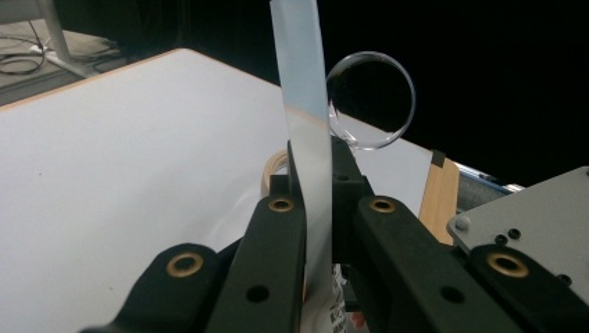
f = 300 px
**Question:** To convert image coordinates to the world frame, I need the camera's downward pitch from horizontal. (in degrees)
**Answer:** approx. 40 deg

